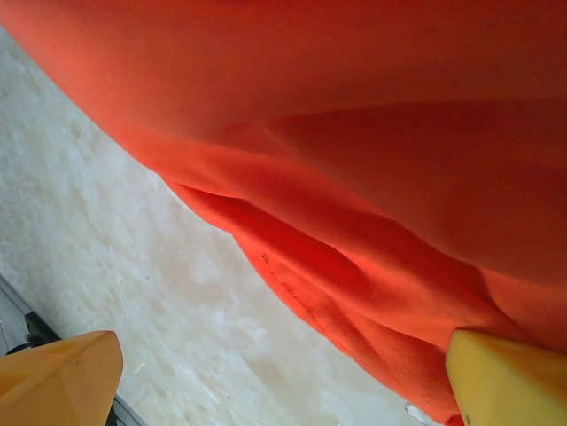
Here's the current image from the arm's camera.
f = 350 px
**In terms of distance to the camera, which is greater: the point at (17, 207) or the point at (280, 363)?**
The point at (17, 207).

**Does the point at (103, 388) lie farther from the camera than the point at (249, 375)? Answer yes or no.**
No.

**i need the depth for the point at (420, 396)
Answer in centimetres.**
11.4 cm.

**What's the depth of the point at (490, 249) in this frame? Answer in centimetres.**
8.6 cm.

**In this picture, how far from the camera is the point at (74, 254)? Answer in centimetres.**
30.3 cm.

